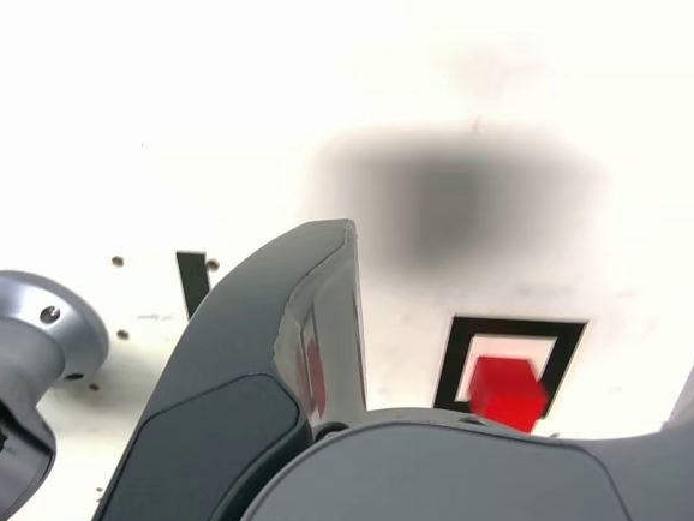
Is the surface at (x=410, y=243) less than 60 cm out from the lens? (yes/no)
yes
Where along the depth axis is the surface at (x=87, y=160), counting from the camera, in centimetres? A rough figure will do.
27 cm
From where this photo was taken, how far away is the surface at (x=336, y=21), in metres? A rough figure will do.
0.23 m
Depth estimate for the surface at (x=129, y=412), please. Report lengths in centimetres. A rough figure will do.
40 cm
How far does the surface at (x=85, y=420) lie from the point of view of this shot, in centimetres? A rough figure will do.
40 cm
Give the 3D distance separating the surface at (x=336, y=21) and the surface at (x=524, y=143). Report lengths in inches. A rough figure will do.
5 in
